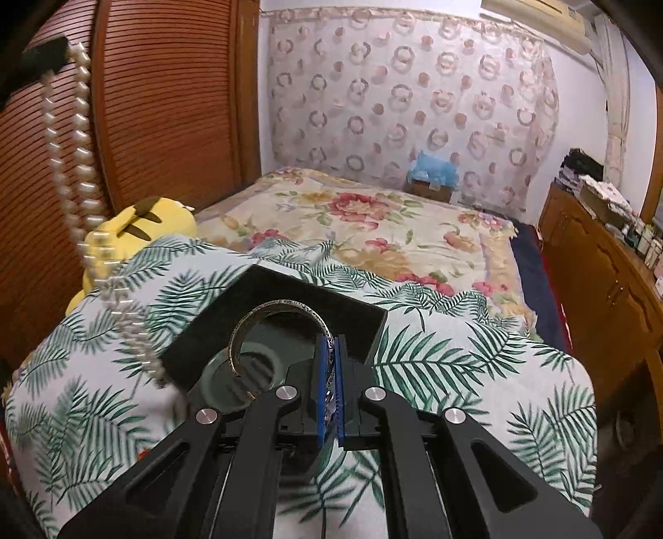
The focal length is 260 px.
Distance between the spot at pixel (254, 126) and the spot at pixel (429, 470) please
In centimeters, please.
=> 226.8 centimetres
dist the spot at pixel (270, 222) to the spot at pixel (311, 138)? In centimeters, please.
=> 132.9 centimetres
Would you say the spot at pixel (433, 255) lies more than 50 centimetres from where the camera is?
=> yes
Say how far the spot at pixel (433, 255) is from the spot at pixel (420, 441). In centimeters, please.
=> 85.0 centimetres
